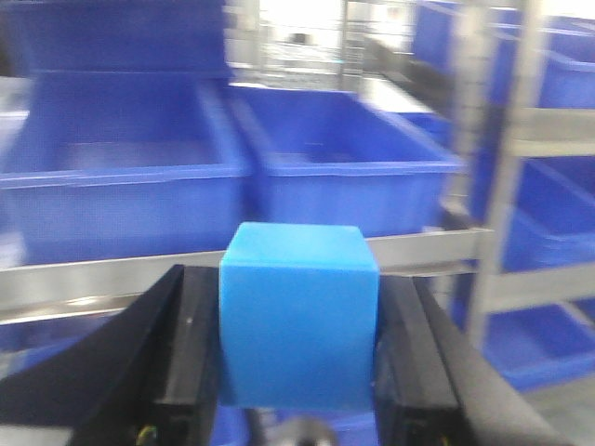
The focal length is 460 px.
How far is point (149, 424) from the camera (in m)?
0.080
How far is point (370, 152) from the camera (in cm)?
104.5
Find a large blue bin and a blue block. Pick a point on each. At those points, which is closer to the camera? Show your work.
Large blue bin: at (143, 153), depth ≈ 100.9 cm
Blue block: at (298, 299), depth ≈ 10.0 cm
Depths: 10.0 < 100.9
Answer: blue block
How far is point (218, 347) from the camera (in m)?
0.103
